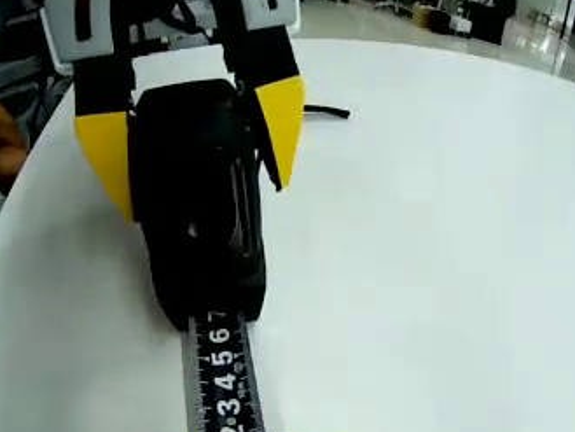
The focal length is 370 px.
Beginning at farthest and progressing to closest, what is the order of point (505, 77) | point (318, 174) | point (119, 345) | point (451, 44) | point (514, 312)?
point (451, 44)
point (505, 77)
point (318, 174)
point (514, 312)
point (119, 345)

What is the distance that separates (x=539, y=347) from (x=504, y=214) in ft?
0.333

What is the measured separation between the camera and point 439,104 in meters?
0.352

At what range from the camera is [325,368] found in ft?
0.465

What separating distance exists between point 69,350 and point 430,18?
173.95 inches

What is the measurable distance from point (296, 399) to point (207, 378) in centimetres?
3.7

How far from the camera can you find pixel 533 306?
170 mm

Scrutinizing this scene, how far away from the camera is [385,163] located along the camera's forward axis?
25.5cm

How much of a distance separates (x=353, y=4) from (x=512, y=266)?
4942 mm

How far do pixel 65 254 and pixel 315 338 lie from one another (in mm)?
142

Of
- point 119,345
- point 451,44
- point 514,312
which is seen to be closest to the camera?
point 119,345

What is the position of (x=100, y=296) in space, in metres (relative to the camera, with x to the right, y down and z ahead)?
(-0.090, 0.037, 0.160)

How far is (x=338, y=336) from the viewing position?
0.153 meters

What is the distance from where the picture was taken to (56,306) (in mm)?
153

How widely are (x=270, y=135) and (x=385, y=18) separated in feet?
14.424

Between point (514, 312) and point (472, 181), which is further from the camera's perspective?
point (472, 181)

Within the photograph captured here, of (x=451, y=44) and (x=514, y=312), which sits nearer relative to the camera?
(x=514, y=312)

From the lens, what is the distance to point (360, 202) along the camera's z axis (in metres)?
0.221

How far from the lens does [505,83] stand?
18.07 inches

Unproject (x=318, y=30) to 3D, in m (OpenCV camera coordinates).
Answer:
(0.322, -1.675, 3.040)

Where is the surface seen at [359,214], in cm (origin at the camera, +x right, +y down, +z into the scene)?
(4.2, -0.2, 21.3)

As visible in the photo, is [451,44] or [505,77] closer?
[505,77]

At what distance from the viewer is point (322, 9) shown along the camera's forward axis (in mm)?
3785
